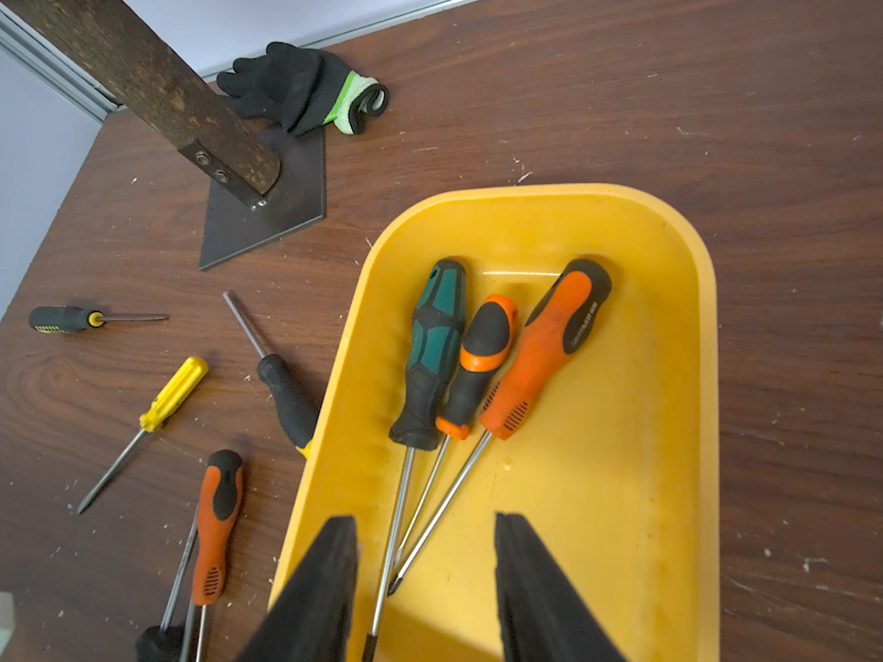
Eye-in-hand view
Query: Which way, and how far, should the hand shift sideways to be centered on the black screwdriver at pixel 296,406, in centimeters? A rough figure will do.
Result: 8 cm to the left
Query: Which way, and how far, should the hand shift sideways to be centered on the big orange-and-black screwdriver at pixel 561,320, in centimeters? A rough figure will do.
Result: 8 cm to the right
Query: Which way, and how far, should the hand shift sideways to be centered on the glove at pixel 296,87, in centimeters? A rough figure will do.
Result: 12 cm to the left
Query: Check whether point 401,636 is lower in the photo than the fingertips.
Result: yes
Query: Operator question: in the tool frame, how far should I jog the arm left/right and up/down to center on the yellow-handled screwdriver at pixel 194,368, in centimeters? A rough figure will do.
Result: 18 cm to the left, 11 cm down
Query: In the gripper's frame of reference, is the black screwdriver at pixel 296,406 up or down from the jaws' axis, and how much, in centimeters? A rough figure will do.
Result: 9 cm down
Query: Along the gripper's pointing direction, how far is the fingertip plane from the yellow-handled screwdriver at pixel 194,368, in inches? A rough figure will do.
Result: 9 in
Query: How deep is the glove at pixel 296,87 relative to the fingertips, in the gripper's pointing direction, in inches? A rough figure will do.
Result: 16 in
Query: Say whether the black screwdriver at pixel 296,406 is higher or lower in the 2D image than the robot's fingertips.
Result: higher
